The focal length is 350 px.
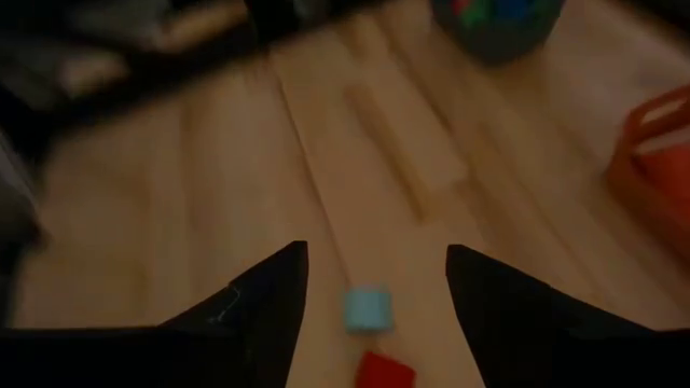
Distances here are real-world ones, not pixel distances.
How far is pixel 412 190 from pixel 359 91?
150 mm

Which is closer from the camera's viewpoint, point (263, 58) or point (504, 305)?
point (504, 305)

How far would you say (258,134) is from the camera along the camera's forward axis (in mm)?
407

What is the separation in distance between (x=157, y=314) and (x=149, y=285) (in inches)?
1.32

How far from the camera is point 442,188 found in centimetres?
31.6

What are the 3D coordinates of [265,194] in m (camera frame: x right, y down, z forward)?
(-0.084, -0.002, 0.359)

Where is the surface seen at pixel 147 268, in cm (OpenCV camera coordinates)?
(-19.8, 7.1, 34.5)

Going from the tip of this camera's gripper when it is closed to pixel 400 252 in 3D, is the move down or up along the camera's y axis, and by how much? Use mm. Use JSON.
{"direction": "down", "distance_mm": 28}

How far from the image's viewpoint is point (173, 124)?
1.489 feet

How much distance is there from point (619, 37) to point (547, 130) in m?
0.15

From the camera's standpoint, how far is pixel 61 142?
49.2 cm

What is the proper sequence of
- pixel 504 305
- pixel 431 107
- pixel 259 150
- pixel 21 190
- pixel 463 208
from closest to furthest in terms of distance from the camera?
pixel 504 305 < pixel 463 208 < pixel 431 107 < pixel 259 150 < pixel 21 190

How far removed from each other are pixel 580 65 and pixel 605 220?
176 millimetres

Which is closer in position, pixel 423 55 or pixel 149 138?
pixel 423 55

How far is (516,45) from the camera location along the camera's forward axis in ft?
1.17

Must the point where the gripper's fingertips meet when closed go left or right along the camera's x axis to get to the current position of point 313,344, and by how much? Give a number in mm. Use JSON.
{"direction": "left", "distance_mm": 38}

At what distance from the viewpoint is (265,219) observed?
1.125 ft

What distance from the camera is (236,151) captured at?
1.319 ft

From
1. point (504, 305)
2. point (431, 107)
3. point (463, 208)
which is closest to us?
point (504, 305)

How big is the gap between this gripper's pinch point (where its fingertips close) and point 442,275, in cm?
18.4

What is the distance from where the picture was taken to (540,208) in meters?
0.29

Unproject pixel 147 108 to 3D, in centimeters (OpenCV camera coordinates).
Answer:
(-27.9, -12.3, 48.6)

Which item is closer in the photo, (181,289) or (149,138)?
(181,289)

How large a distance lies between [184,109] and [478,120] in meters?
0.37

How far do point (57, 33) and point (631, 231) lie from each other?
59.8 cm

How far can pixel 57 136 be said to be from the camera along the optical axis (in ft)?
1.62

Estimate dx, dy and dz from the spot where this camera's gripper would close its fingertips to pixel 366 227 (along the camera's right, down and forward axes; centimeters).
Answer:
(0.5, 0.9, 20.4)
